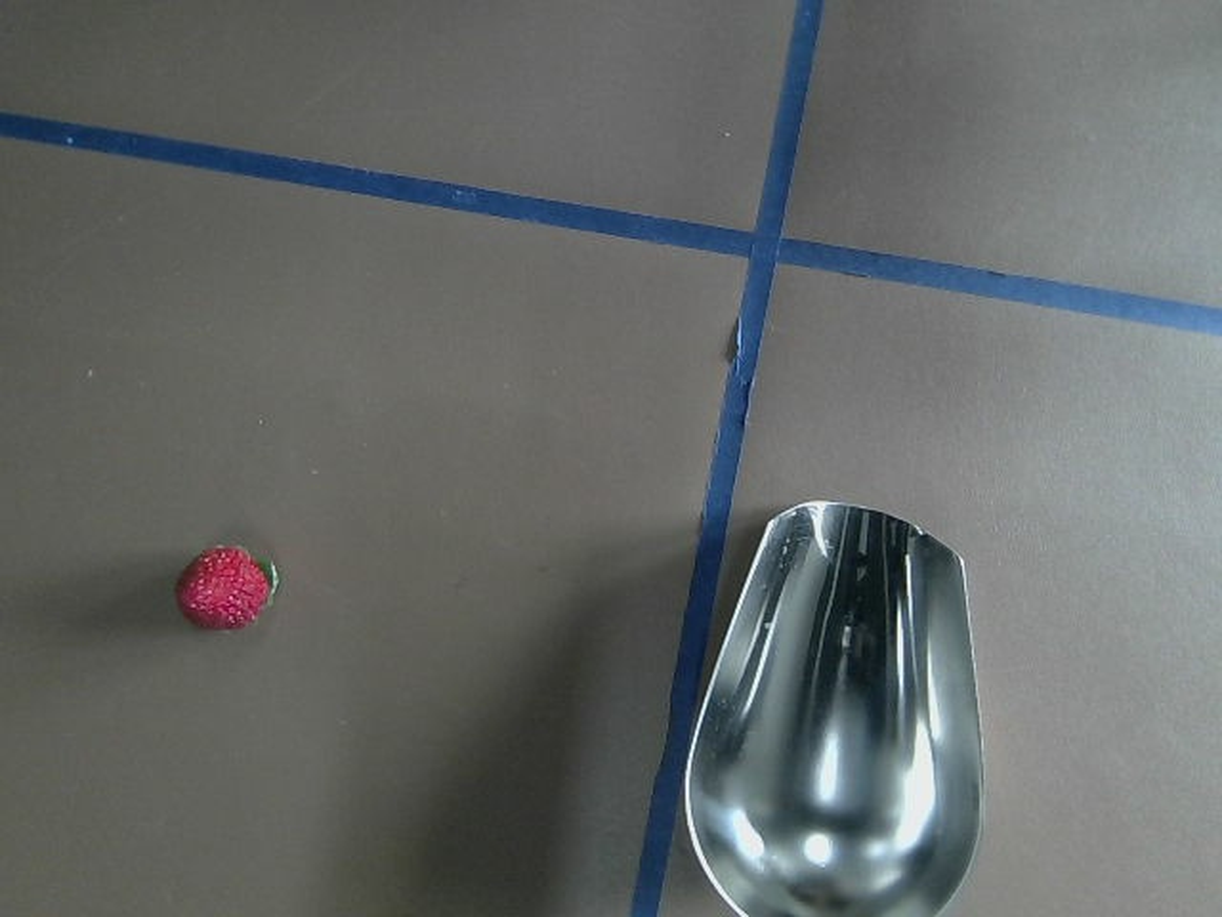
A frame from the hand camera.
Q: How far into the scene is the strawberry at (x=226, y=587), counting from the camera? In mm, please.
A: 323
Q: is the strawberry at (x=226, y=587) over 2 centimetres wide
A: yes
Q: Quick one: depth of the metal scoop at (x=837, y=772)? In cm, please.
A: 30.7
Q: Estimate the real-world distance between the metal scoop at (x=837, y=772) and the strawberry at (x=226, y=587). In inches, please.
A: 9.0
